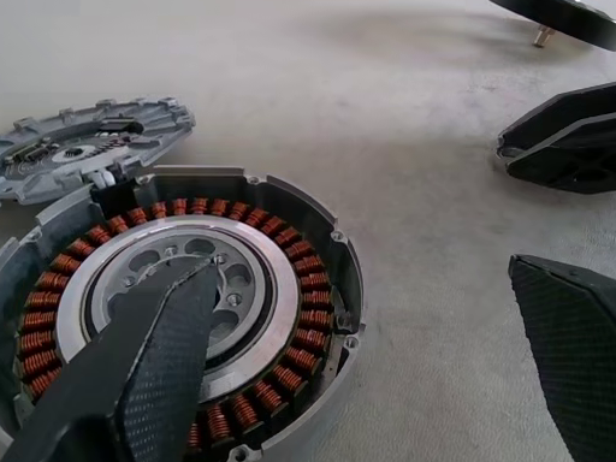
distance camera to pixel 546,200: 0.184 meters
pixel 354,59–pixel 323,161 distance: 0.099 meters
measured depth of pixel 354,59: 0.265 meters
